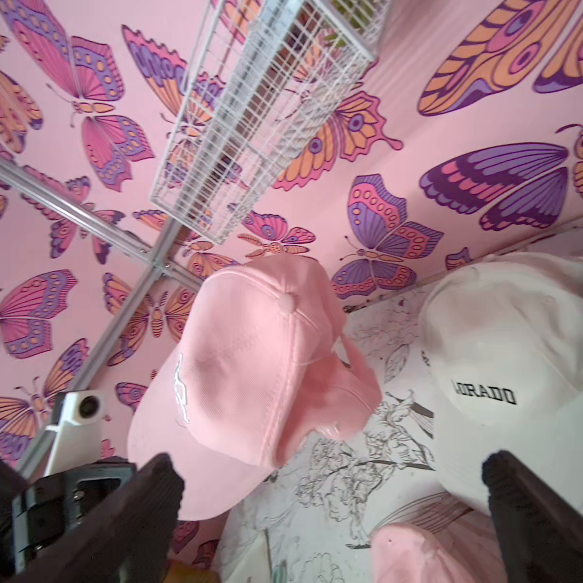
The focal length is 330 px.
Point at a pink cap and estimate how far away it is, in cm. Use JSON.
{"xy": [252, 383], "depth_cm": 23.5}
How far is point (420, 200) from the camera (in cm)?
48.0
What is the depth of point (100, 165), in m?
0.63
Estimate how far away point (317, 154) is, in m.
0.47
